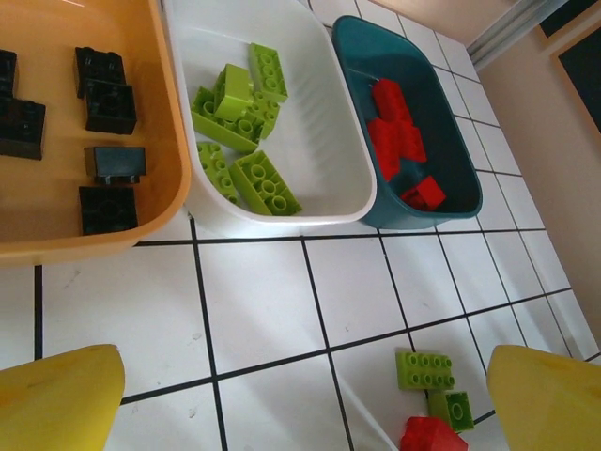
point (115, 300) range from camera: 241 millimeters
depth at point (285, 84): 400 millimeters
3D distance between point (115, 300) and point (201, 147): 134 millimeters
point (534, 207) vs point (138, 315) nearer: Point (138, 315)
